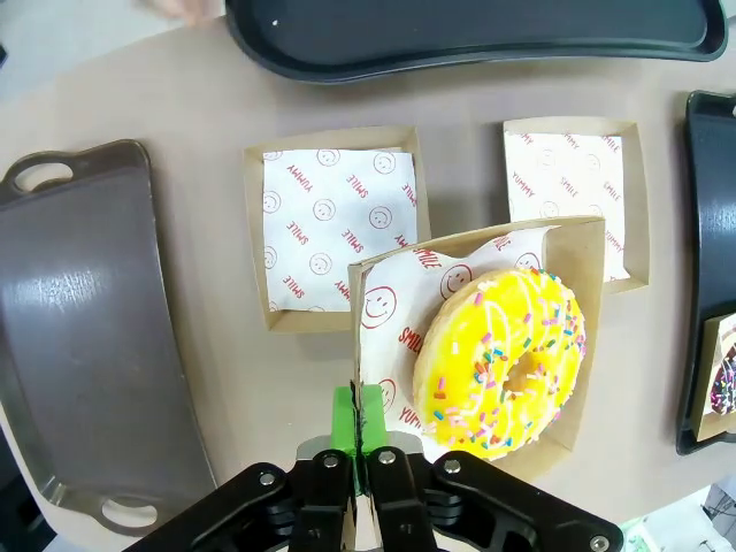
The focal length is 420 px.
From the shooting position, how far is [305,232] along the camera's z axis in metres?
0.33

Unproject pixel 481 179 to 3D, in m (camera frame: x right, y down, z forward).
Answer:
(0.093, -0.082, 0.323)

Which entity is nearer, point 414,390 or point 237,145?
point 414,390

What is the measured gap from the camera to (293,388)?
1.163 feet

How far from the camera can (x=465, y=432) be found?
0.17 metres

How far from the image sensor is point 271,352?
349 millimetres

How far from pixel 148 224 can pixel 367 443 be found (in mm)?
300

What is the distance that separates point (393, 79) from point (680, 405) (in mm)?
447

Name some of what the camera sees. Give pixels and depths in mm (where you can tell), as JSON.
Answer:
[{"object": "paper-lined box", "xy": [477, 232]}, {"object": "yellow donut", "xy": [466, 345], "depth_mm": 162}]

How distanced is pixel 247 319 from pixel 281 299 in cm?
3.5

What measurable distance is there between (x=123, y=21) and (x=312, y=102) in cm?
22.3

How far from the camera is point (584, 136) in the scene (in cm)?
31.3

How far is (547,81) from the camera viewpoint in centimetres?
30.7

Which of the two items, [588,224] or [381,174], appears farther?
[381,174]

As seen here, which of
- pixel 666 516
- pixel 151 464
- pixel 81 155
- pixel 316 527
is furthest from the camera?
pixel 666 516

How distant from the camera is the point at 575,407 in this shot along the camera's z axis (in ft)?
0.68

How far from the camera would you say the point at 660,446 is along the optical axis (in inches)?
14.47

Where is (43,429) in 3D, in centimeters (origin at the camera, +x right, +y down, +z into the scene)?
(-39.1, 17.9, 37.0)
